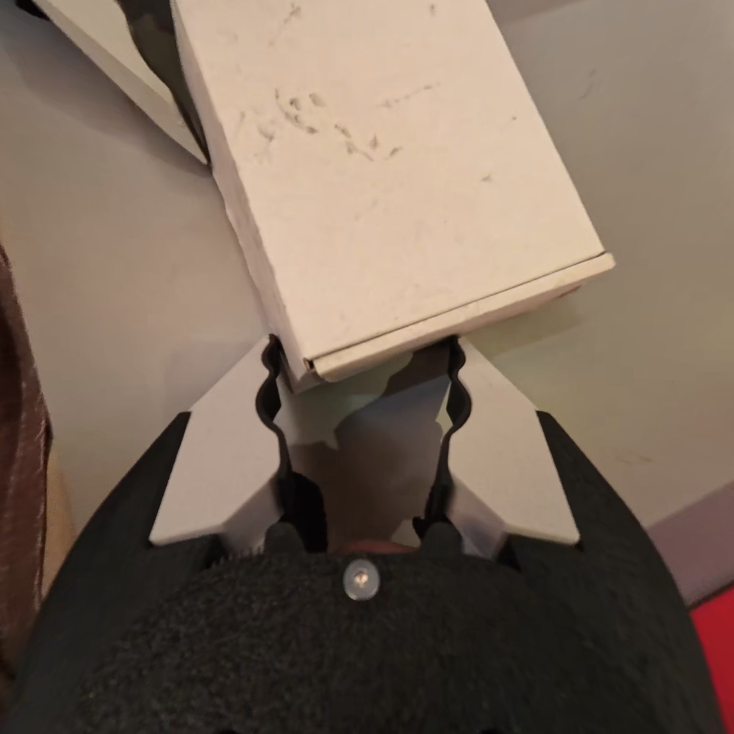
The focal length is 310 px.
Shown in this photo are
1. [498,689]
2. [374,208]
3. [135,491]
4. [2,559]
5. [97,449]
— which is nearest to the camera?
[498,689]

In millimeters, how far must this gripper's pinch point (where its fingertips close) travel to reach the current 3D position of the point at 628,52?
213

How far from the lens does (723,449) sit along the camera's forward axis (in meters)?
0.146

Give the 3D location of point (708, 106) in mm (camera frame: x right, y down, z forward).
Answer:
(183, -139, 165)

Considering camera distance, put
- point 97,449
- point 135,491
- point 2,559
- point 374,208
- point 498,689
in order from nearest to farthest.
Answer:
point 498,689, point 135,491, point 374,208, point 97,449, point 2,559

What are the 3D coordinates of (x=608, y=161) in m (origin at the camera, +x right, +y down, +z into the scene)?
(0.127, -0.108, 0.162)

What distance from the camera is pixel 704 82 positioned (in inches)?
6.55

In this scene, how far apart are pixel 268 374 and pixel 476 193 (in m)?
0.093

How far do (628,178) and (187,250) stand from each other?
233mm

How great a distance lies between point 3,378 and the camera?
0.199m

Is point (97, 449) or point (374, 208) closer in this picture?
point (374, 208)

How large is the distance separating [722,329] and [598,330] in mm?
61

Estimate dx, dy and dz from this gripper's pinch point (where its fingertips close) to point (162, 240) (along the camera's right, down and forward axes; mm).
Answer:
(-105, -50, 7)

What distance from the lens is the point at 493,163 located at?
0.105 meters

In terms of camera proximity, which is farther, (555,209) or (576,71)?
(576,71)

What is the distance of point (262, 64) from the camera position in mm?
107

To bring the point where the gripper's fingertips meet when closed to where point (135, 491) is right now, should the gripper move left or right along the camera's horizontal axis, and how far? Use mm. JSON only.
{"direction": "left", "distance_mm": 50}

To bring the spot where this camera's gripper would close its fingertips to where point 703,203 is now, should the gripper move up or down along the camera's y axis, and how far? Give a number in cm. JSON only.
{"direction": "up", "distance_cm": 7.0}

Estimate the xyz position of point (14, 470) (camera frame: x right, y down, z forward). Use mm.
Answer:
(-215, 63, 188)

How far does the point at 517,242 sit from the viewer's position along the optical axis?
102 millimetres

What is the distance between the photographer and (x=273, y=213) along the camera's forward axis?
0.101m

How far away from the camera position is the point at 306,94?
107mm

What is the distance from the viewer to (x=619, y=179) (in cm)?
16.1

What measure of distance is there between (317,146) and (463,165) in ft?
0.164

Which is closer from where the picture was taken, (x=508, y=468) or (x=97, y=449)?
(x=508, y=468)

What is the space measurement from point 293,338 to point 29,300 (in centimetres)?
15.9

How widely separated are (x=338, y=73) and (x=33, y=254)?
0.175 metres
